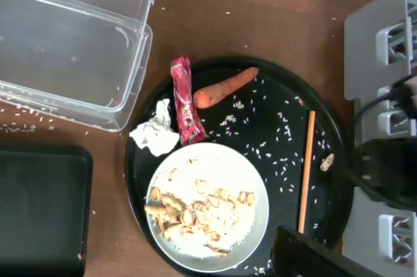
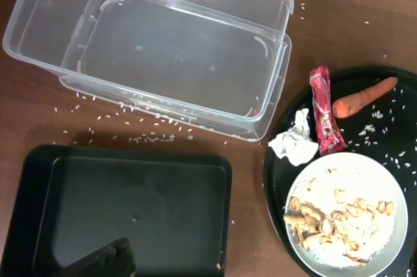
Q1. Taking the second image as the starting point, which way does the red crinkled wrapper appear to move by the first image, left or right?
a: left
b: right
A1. a

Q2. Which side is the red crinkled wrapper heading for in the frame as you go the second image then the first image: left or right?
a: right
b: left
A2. b

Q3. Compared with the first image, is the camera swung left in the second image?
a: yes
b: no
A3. a

